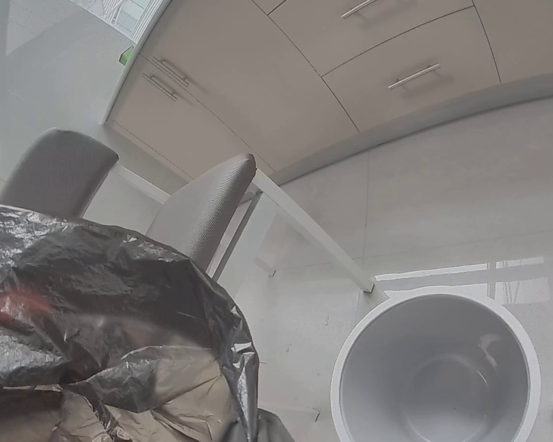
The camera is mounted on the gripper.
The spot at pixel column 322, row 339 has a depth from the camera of 588 mm.
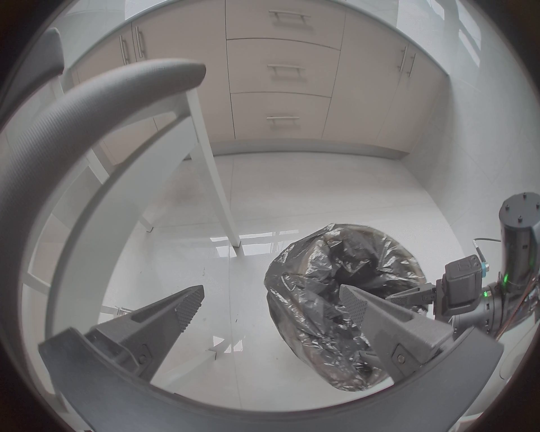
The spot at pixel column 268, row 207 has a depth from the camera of 566 mm.
